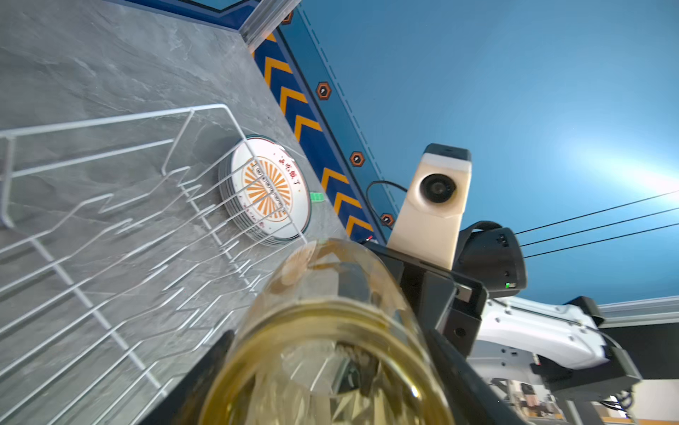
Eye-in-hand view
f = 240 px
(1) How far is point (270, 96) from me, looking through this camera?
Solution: 61.6 cm
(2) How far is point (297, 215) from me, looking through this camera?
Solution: 50.0 cm
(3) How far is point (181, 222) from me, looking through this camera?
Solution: 33.8 cm
